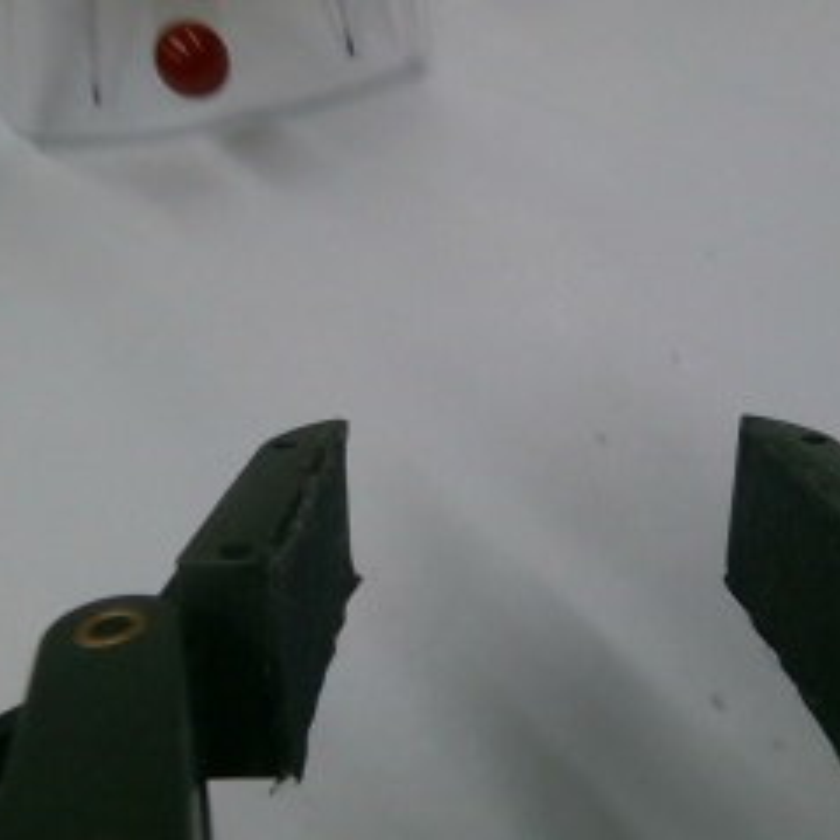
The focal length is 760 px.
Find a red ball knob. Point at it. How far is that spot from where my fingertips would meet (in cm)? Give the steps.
Where the fingertips would meet: pixel (538, 463), depth ≈ 11.2 cm
Red ball knob: pixel (194, 61), depth ≈ 17.6 cm
Ahead = object depth − fingertip depth = 17.6 − 11.2 = 6.4 cm
Right of the fingertips ≈ -7.5 cm
Down from the fingertips ≈ -9.0 cm
Distance = √(ahead² + right² + down²) = √(6.4² + (-7.5)² + (-9.0)²) = 13.3 cm
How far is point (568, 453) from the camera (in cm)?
15.4
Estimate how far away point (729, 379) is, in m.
0.160
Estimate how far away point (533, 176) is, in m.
0.197
